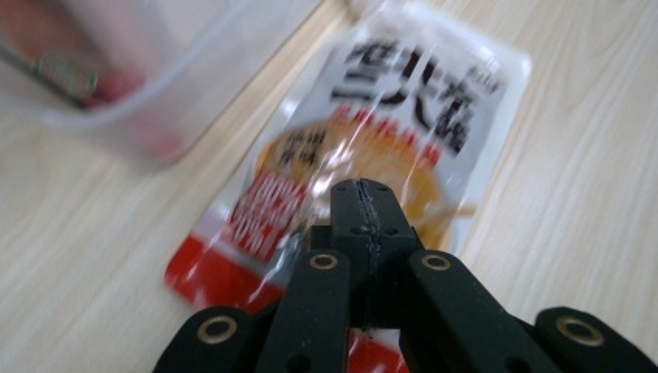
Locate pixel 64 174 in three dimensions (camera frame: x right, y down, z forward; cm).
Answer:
(-10.6, -0.5, 13.4)

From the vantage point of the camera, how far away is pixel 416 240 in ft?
0.28

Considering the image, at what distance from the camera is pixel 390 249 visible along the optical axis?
78 millimetres

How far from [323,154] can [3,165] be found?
127 mm

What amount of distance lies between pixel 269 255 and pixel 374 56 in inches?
3.86

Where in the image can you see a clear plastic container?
(117, 86)

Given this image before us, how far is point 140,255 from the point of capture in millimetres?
126

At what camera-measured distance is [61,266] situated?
123 mm

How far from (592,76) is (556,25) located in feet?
0.11

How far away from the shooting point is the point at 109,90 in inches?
4.44

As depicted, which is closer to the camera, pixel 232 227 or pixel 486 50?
pixel 232 227

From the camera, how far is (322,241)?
0.283 feet

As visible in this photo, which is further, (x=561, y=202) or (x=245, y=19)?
(x=561, y=202)

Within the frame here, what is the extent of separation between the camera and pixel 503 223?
138 millimetres

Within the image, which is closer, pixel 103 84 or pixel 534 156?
pixel 103 84

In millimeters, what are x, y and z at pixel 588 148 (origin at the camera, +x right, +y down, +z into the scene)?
(118, -17, 152)

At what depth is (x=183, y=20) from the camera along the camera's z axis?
159 millimetres

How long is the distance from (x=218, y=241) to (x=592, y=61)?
0.649 ft
